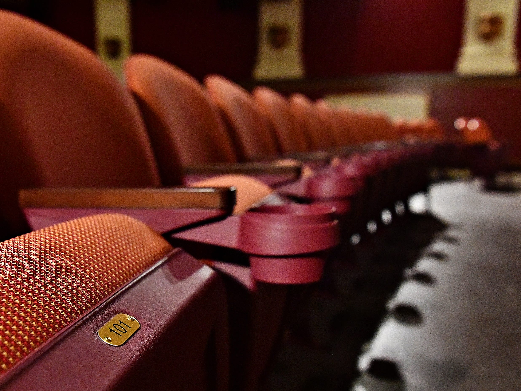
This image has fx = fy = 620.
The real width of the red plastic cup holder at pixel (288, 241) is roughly 99 millimetres.
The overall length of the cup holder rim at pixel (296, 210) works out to 95 millimetres.
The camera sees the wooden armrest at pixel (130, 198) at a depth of 731 millimetres.
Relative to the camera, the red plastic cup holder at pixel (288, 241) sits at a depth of 609 millimetres.
